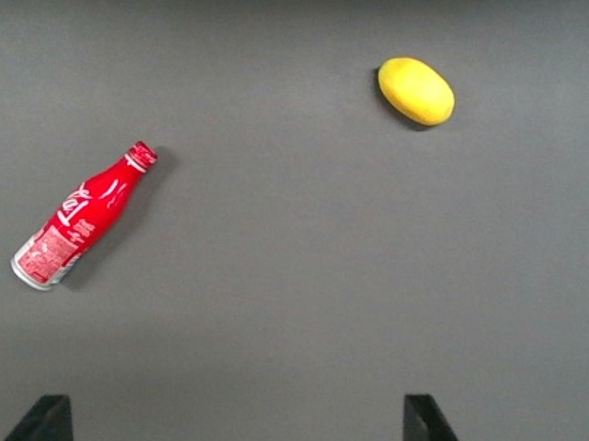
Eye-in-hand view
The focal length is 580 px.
Query: Camera-to-spot at [417, 211] range?
(A) 88.2 cm (B) 59.7 cm
Result: B
Query: How far from the camera would you say the spot at [206, 136] is?
(A) 19.6 cm (B) 11.5 cm (C) 33.6 cm (D) 57.6 cm
Result: D
Query: Guess how far the spot at [485, 284] is from the lens.
(A) 61.4 cm (B) 33.8 cm
Result: A
Query: The spot at [474, 295] is how far from the camera?
(A) 13.7 cm (B) 61.5 cm (C) 29.0 cm (D) 6.5 cm
Result: B
Query: Find the distance between the spot at [180, 235] and the camera.
(A) 39.5 cm (B) 87.8 cm (C) 58.9 cm
Result: C
Query: How far is the spot at [173, 389] from me, looking through this camera?
(A) 10.4 cm (B) 18.8 cm (C) 61.6 cm (D) 34.0 cm
Result: C
Query: Give the depth of the spot at [538, 184] relative to the camera.
(A) 59.8 cm (B) 18.8 cm (C) 33.5 cm
Result: A
